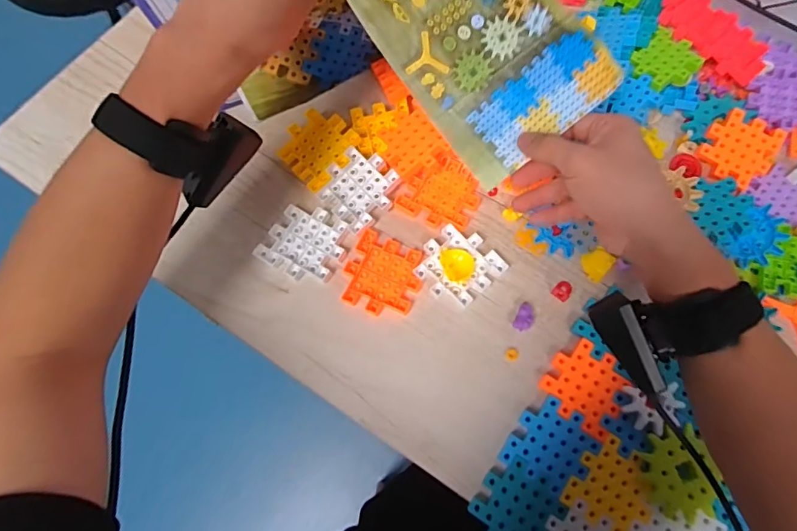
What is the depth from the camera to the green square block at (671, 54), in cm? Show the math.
Edge pixels: (690, 46), (651, 86)
Real span across the view ≈ 6.0 cm
Span in pixels = sqrt((690 - 651)^2 + (86 - 46)^2) = 56 px
Focal length ≈ 470 px
Distance from the camera = focal length * real span / span in pixels = 470 * 6.0 / 56 = 50.4 cm
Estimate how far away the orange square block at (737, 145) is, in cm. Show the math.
Edge pixels: (707, 130), (774, 164)
Real span across the view ≈ 7.8 cm
Span in pixels = sqrt((774 - 707)^2 + (164 - 130)^2) = 75 px
Distance from the camera = focal length * real span / span in pixels = 470 * 7.8 / 75 = 48.9 cm
